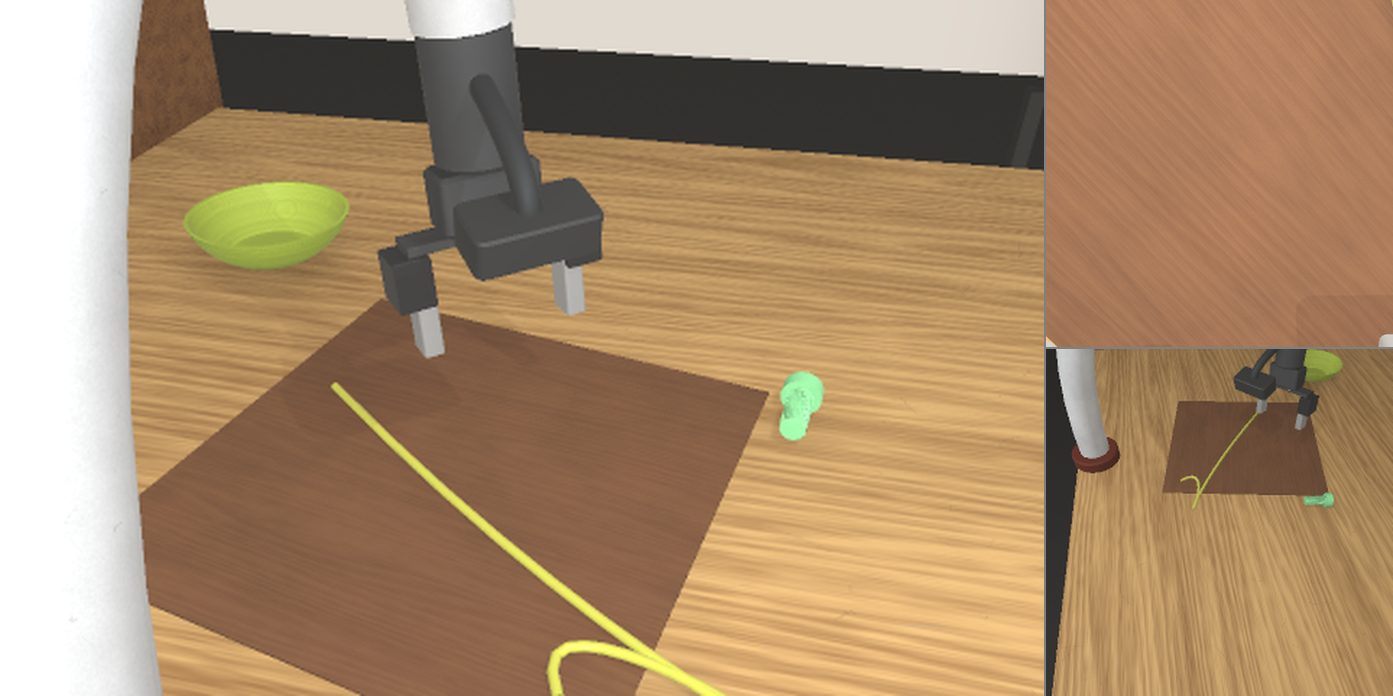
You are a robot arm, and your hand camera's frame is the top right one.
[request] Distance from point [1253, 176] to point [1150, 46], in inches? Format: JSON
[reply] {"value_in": 2.3}
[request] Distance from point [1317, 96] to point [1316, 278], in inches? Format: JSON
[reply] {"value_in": 2.8}
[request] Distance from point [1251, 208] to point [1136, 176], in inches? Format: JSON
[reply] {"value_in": 1.8}
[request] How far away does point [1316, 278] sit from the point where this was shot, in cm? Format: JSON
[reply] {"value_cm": 15.3}
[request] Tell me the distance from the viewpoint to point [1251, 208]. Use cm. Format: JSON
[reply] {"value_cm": 15.0}
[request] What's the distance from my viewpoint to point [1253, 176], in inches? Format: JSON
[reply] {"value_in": 5.8}
